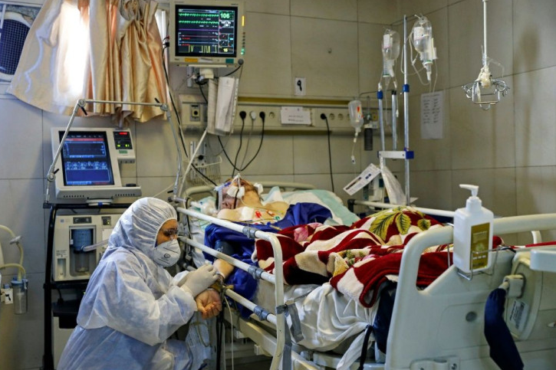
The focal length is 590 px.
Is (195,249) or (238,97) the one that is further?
(238,97)

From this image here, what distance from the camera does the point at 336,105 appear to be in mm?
4477

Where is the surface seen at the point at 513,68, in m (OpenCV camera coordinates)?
(1.47, -0.73, 3.70)

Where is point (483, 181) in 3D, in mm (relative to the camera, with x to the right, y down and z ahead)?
(1383, -26, 3973)

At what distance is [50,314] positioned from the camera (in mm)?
3291

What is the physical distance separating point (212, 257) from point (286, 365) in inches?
38.1

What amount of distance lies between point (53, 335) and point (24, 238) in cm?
74

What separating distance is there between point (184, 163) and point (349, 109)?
1.26 metres

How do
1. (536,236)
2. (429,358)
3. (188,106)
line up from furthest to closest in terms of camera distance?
1. (188,106)
2. (536,236)
3. (429,358)

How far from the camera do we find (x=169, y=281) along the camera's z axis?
2685 mm

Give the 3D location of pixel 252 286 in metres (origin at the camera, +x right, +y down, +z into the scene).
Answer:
(-0.11, 0.43, 2.49)

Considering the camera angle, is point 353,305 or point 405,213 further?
point 405,213

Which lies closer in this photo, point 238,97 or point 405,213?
point 405,213

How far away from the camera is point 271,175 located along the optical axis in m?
4.34

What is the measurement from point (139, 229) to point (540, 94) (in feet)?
8.24

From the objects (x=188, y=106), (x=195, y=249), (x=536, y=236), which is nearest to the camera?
(x=536, y=236)

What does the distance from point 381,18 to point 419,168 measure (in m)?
1.24

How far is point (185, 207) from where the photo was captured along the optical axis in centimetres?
336

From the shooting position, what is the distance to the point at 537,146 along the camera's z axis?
356 centimetres

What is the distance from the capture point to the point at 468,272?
159 centimetres

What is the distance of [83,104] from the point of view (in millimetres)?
3373

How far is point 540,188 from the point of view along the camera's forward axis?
355 centimetres

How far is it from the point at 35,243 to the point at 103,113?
93cm
